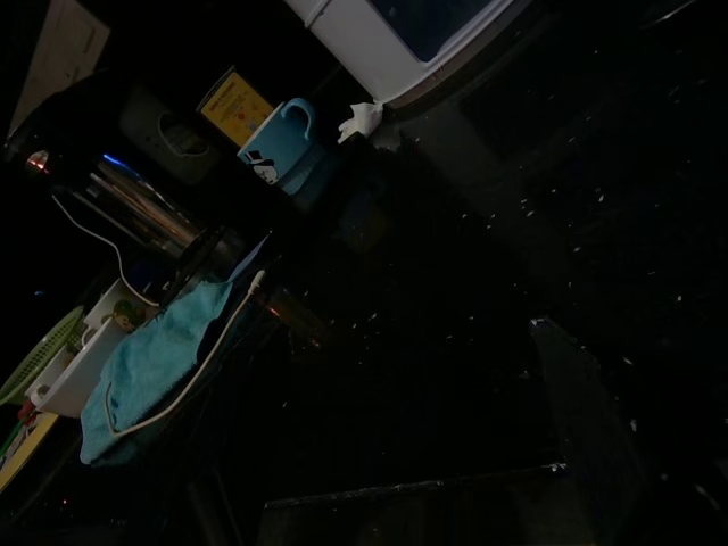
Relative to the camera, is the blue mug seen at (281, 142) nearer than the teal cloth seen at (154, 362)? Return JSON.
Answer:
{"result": false}
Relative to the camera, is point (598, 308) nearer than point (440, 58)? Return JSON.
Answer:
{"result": true}
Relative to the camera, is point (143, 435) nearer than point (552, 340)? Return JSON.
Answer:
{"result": false}
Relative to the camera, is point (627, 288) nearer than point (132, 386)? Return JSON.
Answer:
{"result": true}
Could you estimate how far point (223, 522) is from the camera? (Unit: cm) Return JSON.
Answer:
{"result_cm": 6.8}
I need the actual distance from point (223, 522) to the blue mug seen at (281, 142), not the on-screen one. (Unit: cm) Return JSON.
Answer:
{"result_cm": 50.7}
